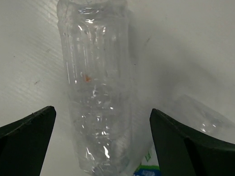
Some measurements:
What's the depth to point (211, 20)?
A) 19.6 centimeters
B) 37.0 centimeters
A
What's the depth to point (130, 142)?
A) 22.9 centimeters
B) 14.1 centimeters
A
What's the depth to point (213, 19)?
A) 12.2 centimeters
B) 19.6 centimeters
B
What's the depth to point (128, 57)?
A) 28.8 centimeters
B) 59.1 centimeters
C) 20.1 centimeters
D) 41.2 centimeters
C
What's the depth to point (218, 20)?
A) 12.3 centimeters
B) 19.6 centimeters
B
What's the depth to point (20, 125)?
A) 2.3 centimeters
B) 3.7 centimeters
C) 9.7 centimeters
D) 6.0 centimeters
C
